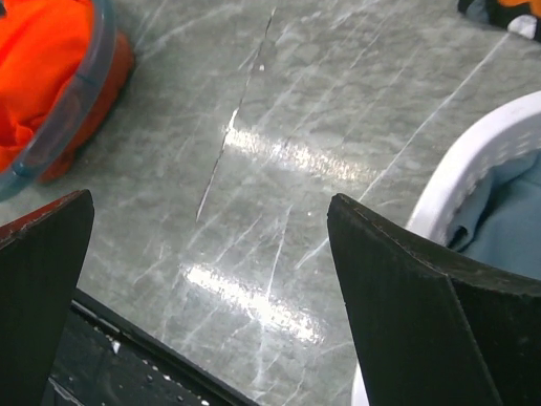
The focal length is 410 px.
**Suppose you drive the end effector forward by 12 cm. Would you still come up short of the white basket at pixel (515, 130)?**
no

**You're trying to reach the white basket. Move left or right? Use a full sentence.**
To center on the white basket, the arm must translate right.

